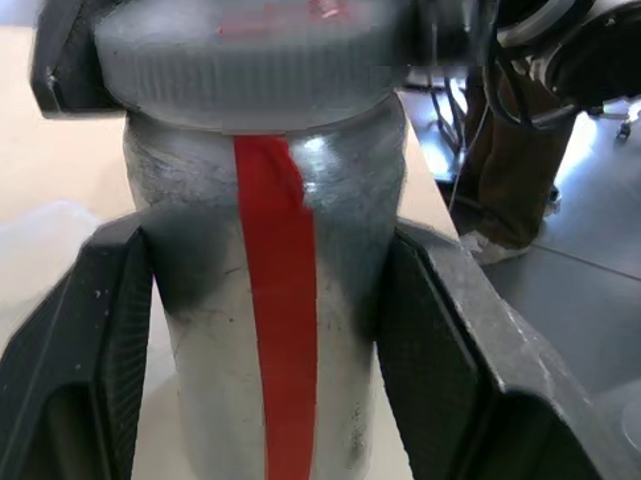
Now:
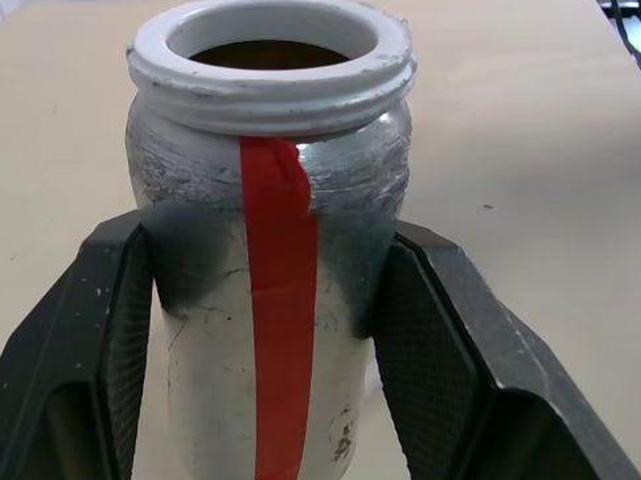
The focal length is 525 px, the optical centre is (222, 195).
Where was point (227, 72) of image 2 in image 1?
moved
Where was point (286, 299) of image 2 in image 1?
on the gripper
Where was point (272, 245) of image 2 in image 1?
on the gripper
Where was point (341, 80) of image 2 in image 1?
moved
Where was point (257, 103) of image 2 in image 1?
moved
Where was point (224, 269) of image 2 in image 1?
on the gripper
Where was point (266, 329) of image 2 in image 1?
on the gripper
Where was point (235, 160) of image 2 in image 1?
moved
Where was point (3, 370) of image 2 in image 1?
on the gripper
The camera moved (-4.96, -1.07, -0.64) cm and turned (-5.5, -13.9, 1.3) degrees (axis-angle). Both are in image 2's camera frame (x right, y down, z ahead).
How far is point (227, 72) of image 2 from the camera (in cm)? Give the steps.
Match in image 1: it moved, so can't triangulate
Estimated depth ≈ 6.6 cm
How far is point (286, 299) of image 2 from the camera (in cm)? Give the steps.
Match in image 1: it moves with the camera, so can't triangulate
Estimated depth ≈ 7.5 cm
